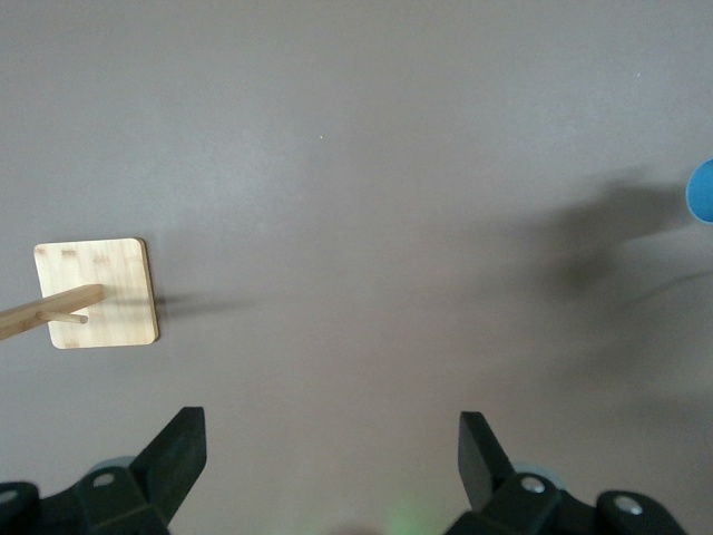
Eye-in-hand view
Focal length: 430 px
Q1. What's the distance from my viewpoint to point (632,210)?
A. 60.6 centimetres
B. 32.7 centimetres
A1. A

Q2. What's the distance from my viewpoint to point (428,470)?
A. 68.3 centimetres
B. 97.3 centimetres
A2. A

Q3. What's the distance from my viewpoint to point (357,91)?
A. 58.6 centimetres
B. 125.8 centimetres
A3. A

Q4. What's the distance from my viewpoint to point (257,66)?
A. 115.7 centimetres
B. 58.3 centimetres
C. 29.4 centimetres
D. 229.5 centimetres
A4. B

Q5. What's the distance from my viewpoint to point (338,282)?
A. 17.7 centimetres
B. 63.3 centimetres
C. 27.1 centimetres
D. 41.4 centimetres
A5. B

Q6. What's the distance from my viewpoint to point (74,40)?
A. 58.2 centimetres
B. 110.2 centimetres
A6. A

